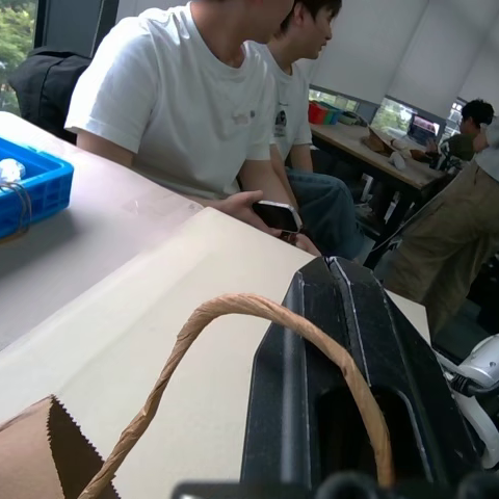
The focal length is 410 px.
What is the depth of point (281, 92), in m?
1.258
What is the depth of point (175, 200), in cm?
66.4
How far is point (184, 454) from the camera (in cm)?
30.3
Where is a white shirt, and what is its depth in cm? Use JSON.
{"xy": [156, 94], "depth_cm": 72.6}
